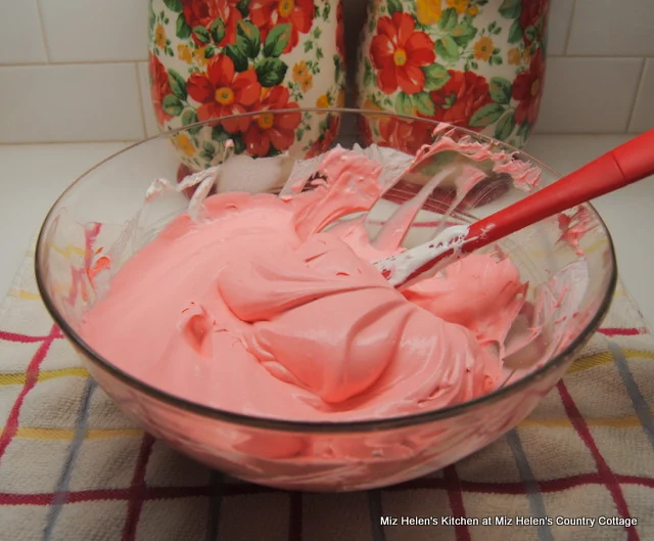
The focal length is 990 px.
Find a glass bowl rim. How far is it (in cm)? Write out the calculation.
Position in the image: (320, 426)
Opposite edges: (42, 300), (606, 312)
Size in the image = sqrt((606 - 42)^2 + (312 - 300)^2) = 564 px
True size: about 23.3 cm
Distance = focal length * true size / size in the image = 990 * 23.3 / 564 = 40.9 cm
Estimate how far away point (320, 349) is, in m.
0.490
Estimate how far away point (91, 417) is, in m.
0.518
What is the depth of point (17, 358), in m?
0.547
